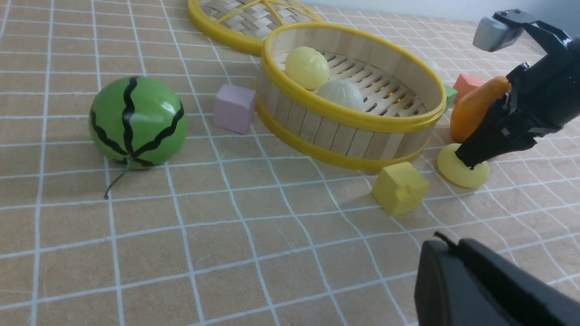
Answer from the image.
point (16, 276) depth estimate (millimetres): 263
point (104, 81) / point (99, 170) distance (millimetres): 143
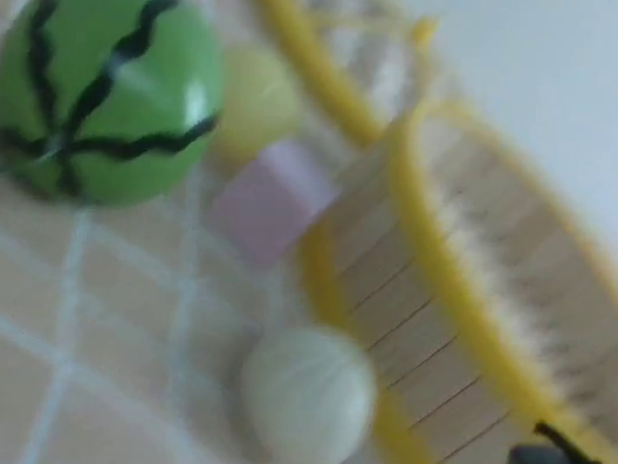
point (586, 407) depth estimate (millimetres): 574
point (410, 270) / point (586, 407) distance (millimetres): 197
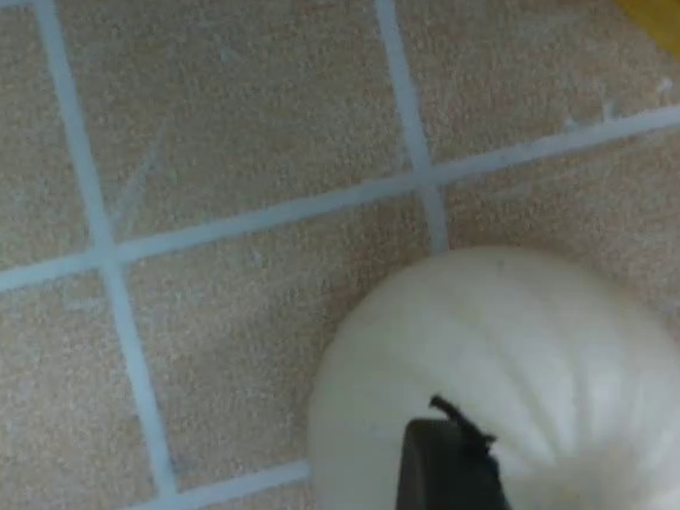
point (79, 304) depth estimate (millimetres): 153
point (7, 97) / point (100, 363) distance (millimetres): 41
